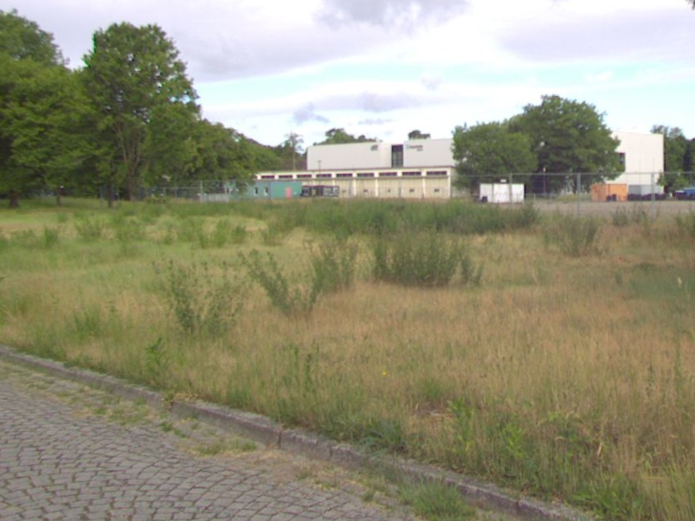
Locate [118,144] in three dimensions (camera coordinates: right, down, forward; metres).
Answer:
(-14.70, -7.45, 58.79)

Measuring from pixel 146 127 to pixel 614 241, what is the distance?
1567 inches

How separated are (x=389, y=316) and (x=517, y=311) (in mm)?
1464

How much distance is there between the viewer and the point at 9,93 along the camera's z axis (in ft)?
212

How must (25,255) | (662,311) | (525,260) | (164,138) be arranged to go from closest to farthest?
(662,311), (525,260), (25,255), (164,138)

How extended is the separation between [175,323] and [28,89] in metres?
57.2

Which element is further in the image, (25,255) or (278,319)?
(25,255)

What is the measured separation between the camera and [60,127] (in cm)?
5737

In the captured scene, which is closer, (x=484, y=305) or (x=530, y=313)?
(x=530, y=313)

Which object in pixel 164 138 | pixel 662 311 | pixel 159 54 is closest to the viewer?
pixel 662 311

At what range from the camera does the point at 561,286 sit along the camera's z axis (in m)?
12.0

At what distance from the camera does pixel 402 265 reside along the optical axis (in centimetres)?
1253

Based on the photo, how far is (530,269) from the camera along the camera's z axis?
14.8 metres

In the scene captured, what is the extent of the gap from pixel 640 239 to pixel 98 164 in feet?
142

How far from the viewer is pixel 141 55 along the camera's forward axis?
53775 mm

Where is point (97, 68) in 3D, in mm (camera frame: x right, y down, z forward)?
(-14578, -11152, 53088)

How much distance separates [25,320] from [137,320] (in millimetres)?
1162

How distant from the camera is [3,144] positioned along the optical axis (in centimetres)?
6633

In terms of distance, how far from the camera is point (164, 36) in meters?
55.9

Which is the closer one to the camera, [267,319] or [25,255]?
[267,319]

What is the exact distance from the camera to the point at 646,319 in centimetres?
866

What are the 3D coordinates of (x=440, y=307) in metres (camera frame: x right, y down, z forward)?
(1.15, 0.56, 10.65)

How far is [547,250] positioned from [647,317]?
8020mm
